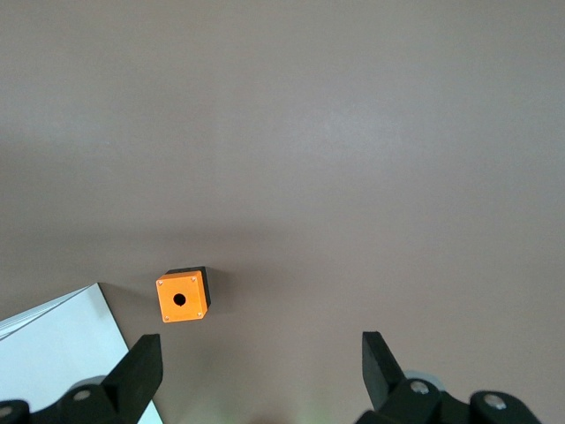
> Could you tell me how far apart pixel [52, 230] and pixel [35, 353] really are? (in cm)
26.0
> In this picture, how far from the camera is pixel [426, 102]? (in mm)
594
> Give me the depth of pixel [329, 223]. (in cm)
62.4
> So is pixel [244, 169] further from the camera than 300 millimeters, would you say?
Yes
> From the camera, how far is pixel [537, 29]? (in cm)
57.4
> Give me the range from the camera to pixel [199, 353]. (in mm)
661
